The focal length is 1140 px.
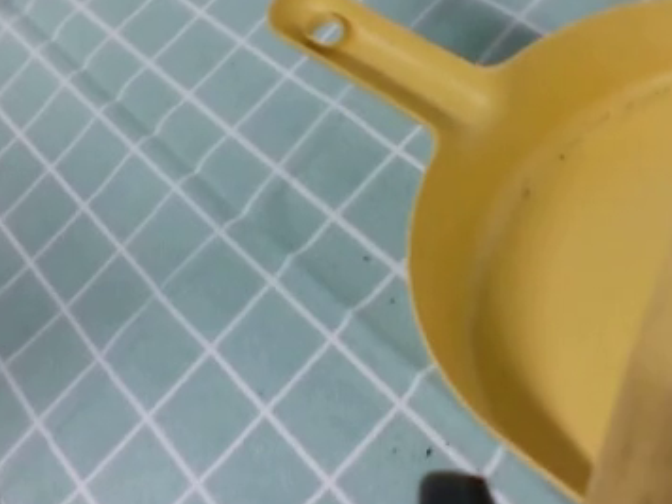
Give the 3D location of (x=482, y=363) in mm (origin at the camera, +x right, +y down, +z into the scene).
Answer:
(55, 42, 426)

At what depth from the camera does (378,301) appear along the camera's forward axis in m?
0.466

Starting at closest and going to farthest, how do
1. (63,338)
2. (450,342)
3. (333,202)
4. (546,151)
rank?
(450,342), (546,151), (333,202), (63,338)

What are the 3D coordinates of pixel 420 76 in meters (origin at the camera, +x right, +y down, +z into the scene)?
(0.034, -0.070, 0.457)

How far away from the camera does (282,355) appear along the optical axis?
1.569 ft

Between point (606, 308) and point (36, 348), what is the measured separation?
289mm

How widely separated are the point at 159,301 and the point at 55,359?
0.202ft

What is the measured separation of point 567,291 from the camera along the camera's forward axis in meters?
0.424

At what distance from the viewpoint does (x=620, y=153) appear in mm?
444

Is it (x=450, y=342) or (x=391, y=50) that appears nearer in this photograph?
(x=450, y=342)

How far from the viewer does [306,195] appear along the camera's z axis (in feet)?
1.707

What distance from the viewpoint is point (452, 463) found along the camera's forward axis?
411 mm

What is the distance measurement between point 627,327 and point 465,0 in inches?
7.86

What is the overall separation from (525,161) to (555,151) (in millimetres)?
13

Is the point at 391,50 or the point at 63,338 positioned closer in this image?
the point at 391,50

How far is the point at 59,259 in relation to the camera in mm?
590

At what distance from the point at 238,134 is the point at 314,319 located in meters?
0.130

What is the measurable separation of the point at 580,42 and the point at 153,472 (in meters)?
0.247

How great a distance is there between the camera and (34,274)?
595 mm

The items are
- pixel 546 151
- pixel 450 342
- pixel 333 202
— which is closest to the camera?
pixel 450 342

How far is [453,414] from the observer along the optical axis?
421 mm

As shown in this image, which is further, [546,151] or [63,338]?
[63,338]

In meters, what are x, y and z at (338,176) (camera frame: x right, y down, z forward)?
(0.001, -0.034, 0.517)
